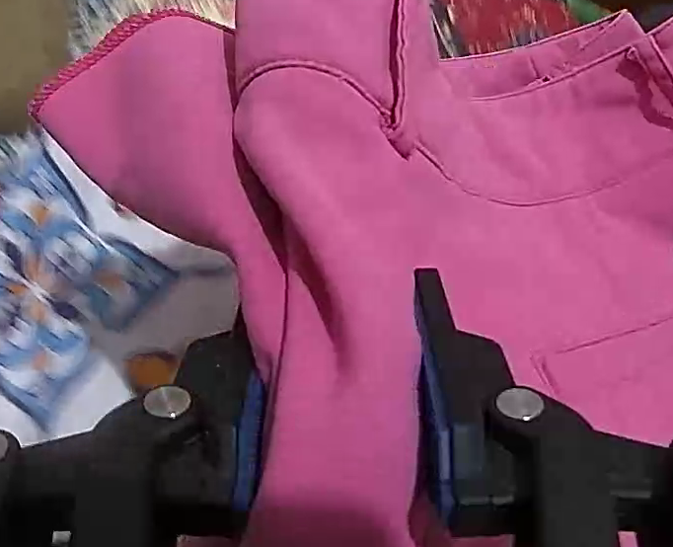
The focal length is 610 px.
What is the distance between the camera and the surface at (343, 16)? Estimated at 12.6 centimetres.
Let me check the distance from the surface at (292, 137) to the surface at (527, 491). They're about 7.4 centimetres apart.
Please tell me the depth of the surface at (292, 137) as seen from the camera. Roughly 11.2 centimetres.
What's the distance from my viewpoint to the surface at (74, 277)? Looks like 22.9 centimetres.
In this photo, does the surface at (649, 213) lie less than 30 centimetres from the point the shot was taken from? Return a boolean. True
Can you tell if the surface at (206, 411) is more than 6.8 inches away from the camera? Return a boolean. False
